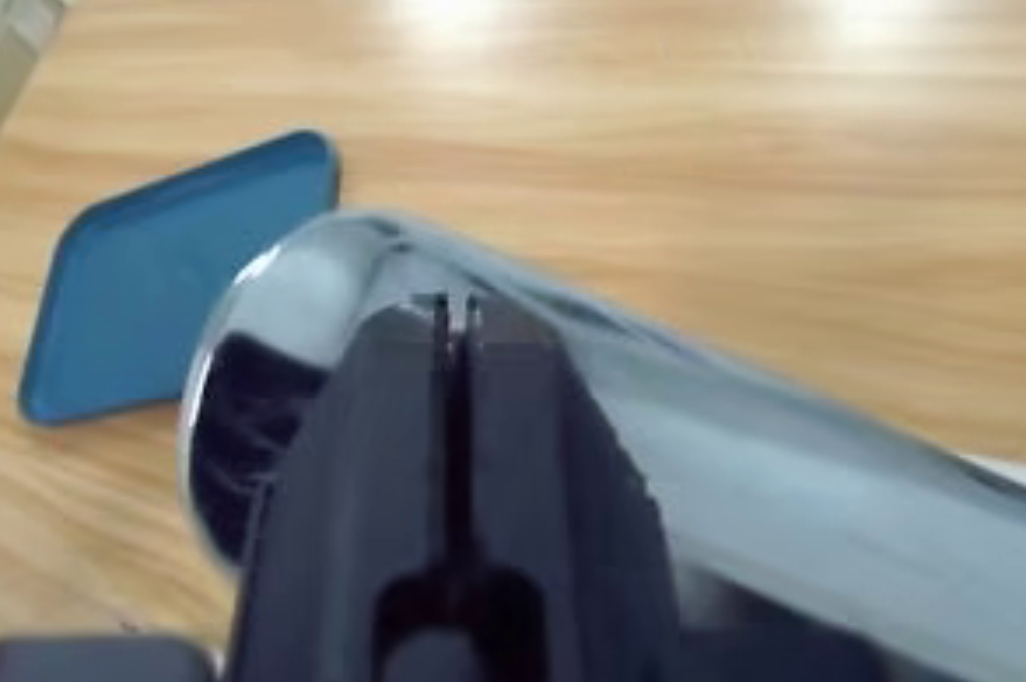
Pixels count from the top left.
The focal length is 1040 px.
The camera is 0.395m above the table.
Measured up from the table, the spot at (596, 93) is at 0.000m.
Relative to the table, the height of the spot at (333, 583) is 0.332m.
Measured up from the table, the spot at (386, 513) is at 0.327m.
